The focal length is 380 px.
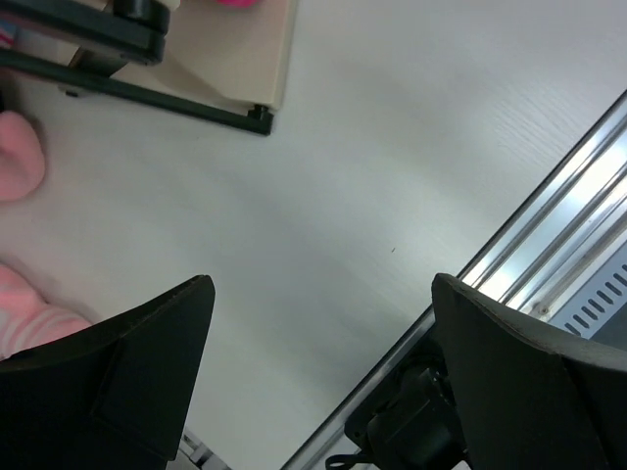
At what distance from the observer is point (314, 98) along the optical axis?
0.387 m

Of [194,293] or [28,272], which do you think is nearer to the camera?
[194,293]

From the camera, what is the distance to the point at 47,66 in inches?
10.77

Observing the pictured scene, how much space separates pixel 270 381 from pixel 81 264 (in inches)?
9.99

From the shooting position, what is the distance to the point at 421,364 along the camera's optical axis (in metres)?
0.374

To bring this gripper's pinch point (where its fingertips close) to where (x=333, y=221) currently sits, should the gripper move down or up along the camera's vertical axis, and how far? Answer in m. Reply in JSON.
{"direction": "up", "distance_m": 0.033}

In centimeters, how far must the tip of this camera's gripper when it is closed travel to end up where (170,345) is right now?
6.0

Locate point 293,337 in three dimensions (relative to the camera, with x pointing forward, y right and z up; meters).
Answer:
(0.410, -0.027, -0.109)

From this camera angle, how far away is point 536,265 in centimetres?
37.0

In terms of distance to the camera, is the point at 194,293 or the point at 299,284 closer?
the point at 194,293

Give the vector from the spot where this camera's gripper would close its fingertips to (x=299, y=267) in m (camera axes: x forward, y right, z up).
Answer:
(0.253, -0.021, -0.015)

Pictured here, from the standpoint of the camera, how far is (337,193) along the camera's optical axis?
1.283 feet

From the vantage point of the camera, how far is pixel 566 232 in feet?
1.194

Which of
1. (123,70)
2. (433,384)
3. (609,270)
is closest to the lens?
(433,384)

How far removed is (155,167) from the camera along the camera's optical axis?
1.358 ft

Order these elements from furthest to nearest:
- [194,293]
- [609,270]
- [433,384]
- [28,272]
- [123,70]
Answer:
[28,272]
[123,70]
[609,270]
[433,384]
[194,293]

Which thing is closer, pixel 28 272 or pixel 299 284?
pixel 299 284

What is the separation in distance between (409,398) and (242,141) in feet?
0.945

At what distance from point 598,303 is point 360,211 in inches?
9.64

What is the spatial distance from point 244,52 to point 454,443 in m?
0.373

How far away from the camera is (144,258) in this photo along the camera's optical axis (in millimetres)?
425

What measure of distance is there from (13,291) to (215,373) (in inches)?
8.84

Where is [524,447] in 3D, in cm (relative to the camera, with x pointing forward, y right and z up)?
(8.1, 4.4, -4.5)

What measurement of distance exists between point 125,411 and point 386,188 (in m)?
0.331

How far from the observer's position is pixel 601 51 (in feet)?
1.146

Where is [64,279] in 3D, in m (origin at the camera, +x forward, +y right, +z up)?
(0.440, -0.295, -0.051)

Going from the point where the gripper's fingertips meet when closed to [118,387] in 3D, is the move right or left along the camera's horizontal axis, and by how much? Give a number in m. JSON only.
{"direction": "left", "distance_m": 0.044}
